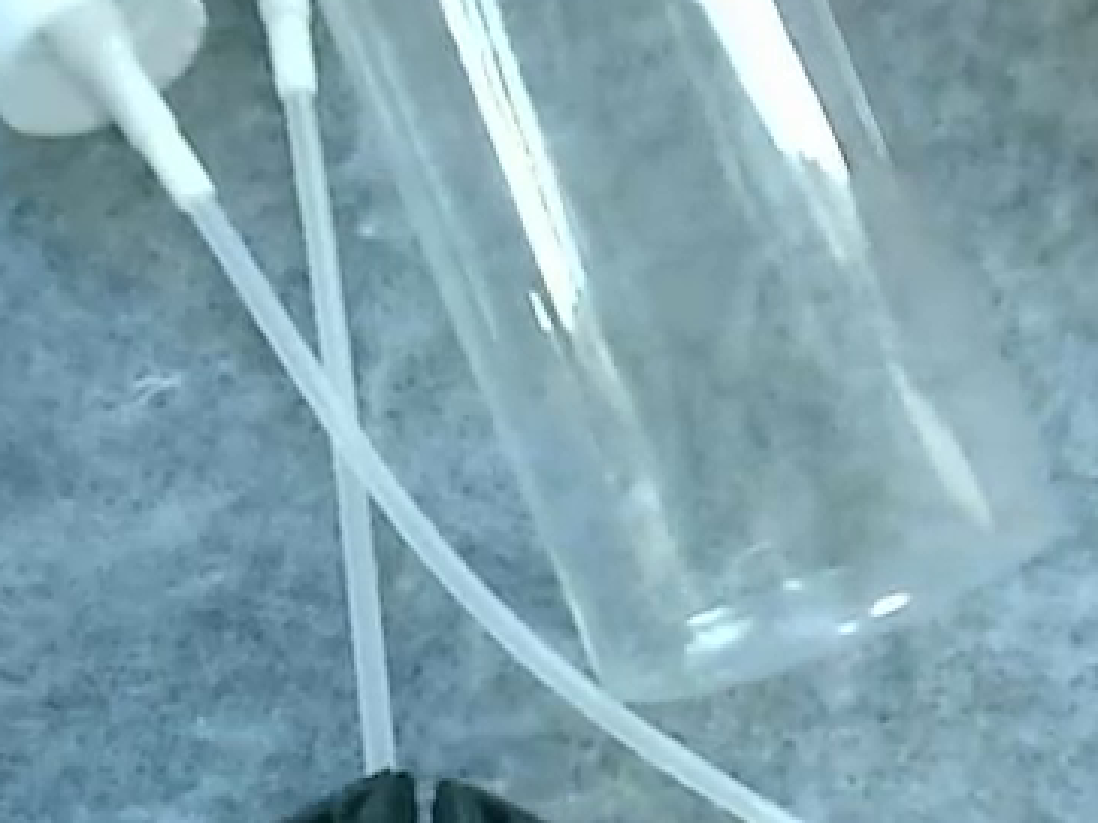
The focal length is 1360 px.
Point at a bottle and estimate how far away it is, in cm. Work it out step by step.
Position in the image: (751, 394)
Endpoints: (442, 285), (870, 108)
Span in the image = sqrt((870 - 442)**2 + (285 - 108)**2) = 463 px
Real span ~ 5.0 cm
Distance from the camera = focal length * real span / span in the image = 1360 * 5.0 / 463 = 14.7 cm
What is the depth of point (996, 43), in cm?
14.8
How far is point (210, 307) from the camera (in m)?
0.144
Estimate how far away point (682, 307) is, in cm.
14.3
